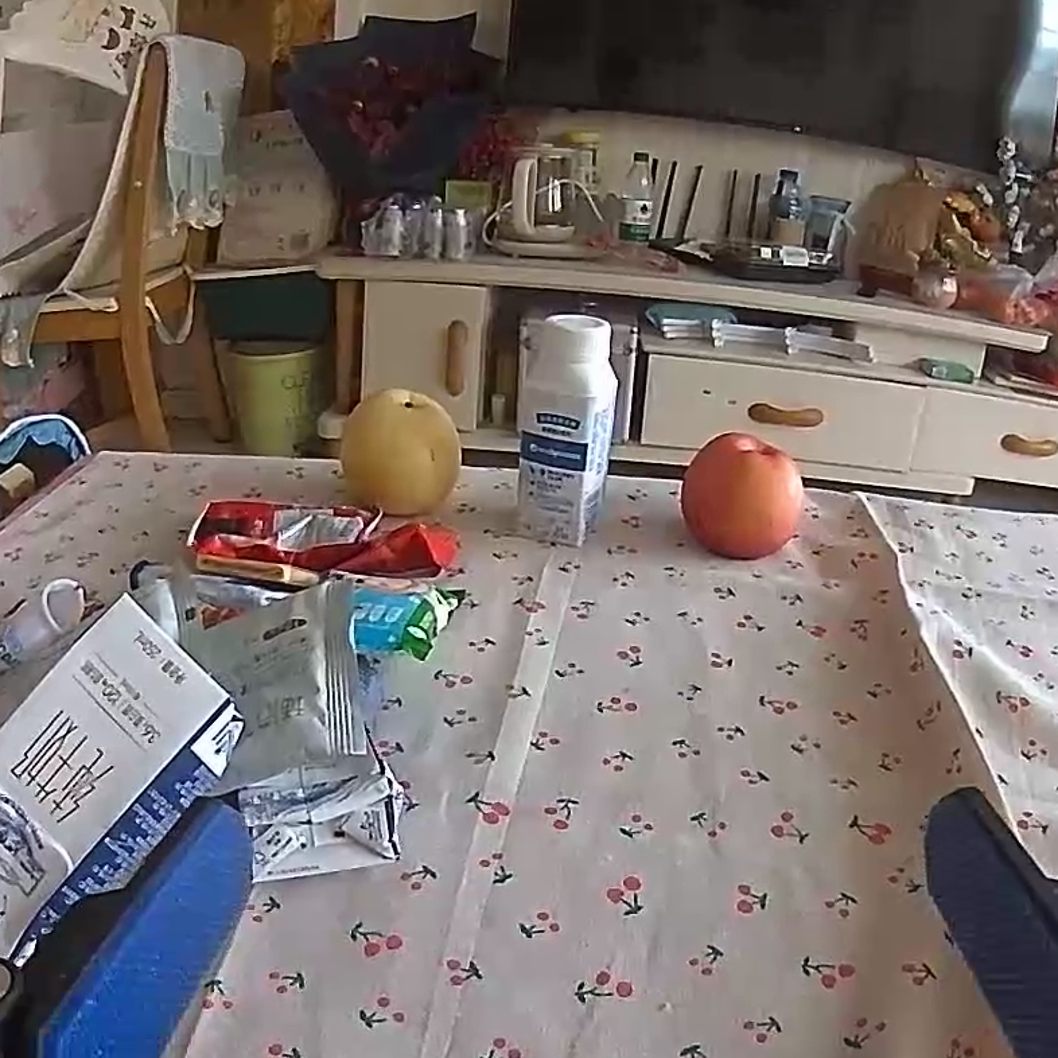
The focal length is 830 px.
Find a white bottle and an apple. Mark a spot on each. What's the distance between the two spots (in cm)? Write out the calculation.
White bottle: pixel (570, 448), depth ~ 48.3 cm
Apple: pixel (741, 496), depth ~ 49.2 cm
Gap in the image plane ~ 10.5 cm
Depth gap = 49.2 - 48.3 = 0.9 cm
Total distance = sqrt(gap in the image plane**2 + depth gap**2) = sqrt(10.5**2 + 0.9**2) = 10.5 cm
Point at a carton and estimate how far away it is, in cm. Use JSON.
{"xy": [72, 778], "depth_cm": 21.9}
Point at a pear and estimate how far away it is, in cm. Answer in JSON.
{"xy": [401, 451], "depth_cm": 50.2}
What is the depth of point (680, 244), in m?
1.636
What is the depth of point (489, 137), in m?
1.539
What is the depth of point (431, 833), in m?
0.300
